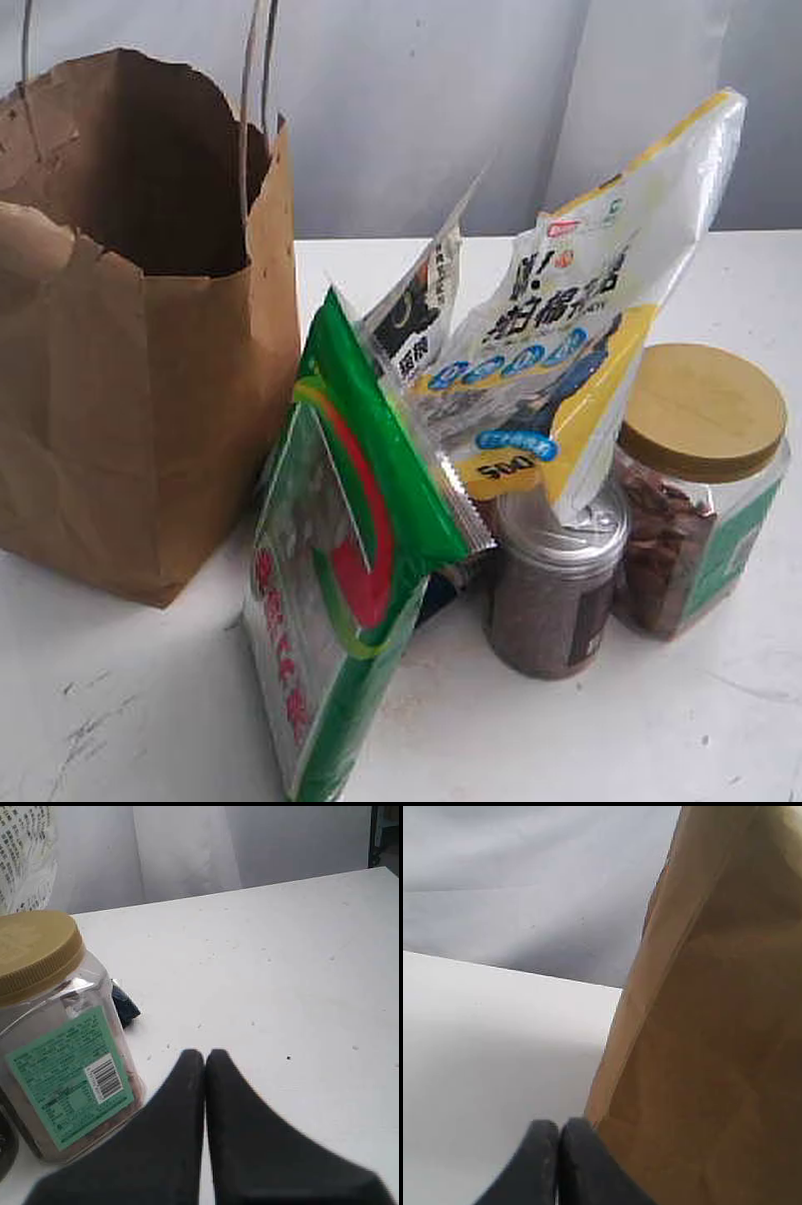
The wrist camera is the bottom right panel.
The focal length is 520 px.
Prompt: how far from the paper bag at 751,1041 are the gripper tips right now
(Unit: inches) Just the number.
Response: 6.2

